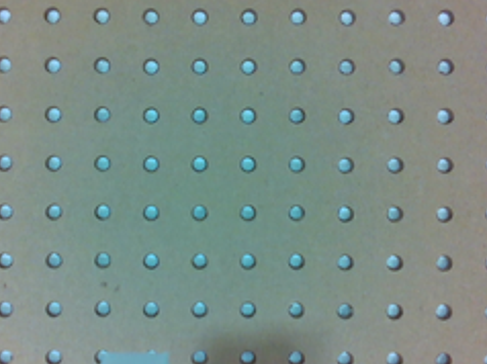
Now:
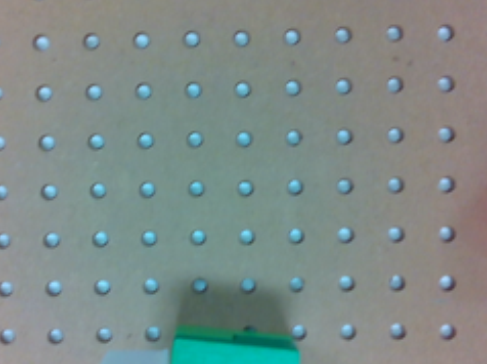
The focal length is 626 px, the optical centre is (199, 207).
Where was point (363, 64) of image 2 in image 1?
[71, 289]
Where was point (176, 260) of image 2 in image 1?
out of view
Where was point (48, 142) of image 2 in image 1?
out of view
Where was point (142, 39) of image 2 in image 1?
out of view
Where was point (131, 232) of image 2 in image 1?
out of view
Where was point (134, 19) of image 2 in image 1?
out of view
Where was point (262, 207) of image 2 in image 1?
out of view
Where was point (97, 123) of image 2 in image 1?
out of view
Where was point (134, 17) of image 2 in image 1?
out of view
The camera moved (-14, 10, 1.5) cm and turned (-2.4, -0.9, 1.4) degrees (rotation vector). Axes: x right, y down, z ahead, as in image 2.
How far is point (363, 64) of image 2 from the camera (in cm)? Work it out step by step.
In image 1: (71, 289)
Lens distortion: small
Corrected for the turn = (71, 289) rotated by (2.4, 0.9, -1.4) degrees = (83, 265)
Shift in x = 83 - 363 = -280 px
Pixels from centre = 83 - 199 = -116 px
Depth = (focal length · move right - pixels from centre · move ahead) / shift = (626 · (-14) - (-116) · 1.5) / (-280) = (-8764 - (-174)) / (-280) = -8590 / (-280) = 30.7 cm
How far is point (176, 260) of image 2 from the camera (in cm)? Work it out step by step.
In image 1: out of view, so can't triangulate
Estimated depth ≈ 31.6 cm
